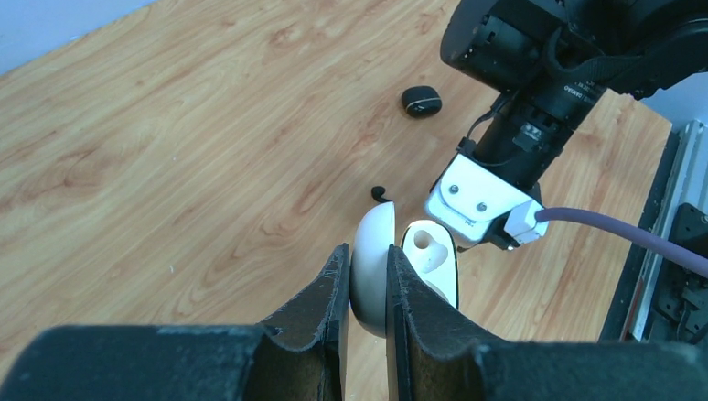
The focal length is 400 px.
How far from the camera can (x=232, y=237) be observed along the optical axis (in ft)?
1.358

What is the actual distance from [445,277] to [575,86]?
189mm

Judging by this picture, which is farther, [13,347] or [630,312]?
[630,312]

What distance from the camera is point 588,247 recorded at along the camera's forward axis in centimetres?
49.5

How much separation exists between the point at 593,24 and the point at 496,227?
0.459 feet

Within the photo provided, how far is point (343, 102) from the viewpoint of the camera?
52.7 cm

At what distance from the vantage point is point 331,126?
0.504 metres

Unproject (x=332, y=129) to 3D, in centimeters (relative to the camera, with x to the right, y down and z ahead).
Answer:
(-2.6, -8.9, 50.2)

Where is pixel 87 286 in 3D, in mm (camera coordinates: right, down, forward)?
(-242, 78, 367)

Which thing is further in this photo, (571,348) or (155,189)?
(155,189)

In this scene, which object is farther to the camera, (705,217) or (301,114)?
(705,217)

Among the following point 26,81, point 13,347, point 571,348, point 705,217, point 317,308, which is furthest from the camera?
point 705,217

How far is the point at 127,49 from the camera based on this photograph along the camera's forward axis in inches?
19.52

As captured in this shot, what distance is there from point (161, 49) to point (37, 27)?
11.9 centimetres

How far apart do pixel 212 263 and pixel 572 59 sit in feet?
1.155

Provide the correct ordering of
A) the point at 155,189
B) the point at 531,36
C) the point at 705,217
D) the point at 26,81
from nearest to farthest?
the point at 531,36 → the point at 155,189 → the point at 26,81 → the point at 705,217

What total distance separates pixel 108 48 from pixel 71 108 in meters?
0.095

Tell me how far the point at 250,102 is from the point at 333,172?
5.45 inches

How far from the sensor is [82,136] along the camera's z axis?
43.3 cm

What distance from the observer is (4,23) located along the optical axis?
422 millimetres

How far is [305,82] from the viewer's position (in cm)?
52.9

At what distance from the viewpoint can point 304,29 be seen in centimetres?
57.4

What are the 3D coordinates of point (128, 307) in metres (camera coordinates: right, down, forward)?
(-0.205, 0.097, 0.365)
